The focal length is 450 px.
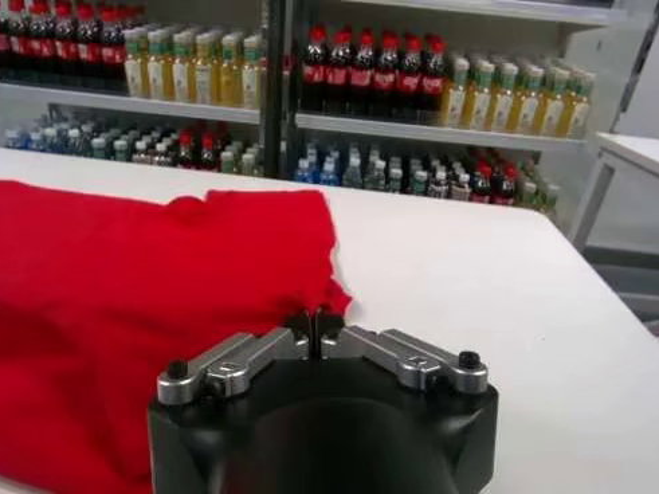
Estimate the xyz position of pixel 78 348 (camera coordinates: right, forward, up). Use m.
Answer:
(-0.172, 0.300, -0.069)

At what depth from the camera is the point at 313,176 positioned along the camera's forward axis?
4.819ft

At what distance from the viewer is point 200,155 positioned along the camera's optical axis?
4.818 ft

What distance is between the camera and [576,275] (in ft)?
1.553

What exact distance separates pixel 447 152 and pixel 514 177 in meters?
0.279

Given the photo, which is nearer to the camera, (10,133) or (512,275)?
(512,275)

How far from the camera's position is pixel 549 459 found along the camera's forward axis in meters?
0.268

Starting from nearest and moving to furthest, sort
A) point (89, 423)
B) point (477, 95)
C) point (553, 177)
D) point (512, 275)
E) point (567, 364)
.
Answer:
point (89, 423) < point (567, 364) < point (512, 275) < point (477, 95) < point (553, 177)

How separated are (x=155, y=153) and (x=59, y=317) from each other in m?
1.243

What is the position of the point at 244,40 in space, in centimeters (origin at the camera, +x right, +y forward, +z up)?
(-25.3, 133.0, 61.5)

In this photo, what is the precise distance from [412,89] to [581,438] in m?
1.211

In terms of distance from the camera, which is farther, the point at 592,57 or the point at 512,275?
the point at 592,57

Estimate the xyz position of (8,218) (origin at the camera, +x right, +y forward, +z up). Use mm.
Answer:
(-342, 467, 31)

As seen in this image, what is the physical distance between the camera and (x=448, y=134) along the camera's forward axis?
1351 mm

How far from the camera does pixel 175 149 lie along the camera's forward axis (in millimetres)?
1501

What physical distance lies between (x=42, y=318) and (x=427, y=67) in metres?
1.258

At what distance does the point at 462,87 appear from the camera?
132.4 cm

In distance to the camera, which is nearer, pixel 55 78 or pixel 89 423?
pixel 89 423

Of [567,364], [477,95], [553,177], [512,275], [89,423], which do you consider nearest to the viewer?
[89,423]

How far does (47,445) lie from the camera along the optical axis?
0.237 meters

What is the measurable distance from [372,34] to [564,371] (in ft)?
4.299

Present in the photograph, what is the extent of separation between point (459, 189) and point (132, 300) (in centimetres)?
124.0

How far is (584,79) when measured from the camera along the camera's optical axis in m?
1.297
